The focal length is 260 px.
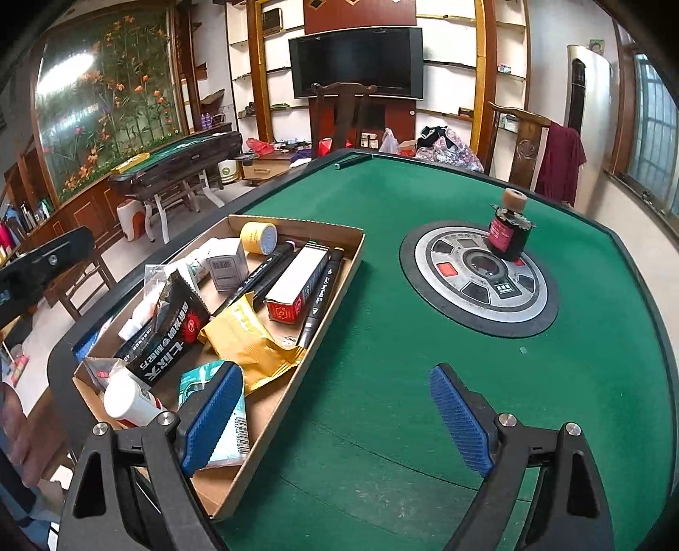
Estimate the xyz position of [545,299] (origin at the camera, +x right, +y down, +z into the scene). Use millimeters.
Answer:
(245, 9, 232)

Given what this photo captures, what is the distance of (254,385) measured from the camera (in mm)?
171

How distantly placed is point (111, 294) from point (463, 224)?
1.752 feet

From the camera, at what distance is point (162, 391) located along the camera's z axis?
167 mm

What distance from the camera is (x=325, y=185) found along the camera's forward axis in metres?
0.47

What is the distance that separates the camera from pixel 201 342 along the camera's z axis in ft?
0.65

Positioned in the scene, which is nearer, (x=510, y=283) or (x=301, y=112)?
(x=510, y=283)

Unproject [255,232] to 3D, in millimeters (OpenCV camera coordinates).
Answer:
(-91, -68, 282)

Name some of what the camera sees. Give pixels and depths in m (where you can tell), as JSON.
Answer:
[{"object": "green mahjong table", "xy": [424, 382]}, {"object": "shallow cardboard tray", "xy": [271, 402]}, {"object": "cork cap", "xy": [515, 200], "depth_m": 0.255}, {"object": "black snack bag", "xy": [174, 335], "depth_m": 0.166}, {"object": "yellow packet", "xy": [250, 339], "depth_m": 0.177}]

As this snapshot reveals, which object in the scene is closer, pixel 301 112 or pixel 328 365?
pixel 328 365

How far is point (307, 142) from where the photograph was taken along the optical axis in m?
2.36

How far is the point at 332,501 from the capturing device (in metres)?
0.12

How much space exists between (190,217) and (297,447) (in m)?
2.51

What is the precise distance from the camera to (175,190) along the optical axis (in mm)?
1869

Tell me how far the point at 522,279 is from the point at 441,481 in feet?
0.82

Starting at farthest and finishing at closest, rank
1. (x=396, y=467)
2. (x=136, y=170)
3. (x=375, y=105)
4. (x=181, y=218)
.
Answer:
(x=181, y=218) > (x=375, y=105) > (x=136, y=170) > (x=396, y=467)

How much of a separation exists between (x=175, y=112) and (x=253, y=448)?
3436 mm

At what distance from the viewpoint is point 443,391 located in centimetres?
9.2
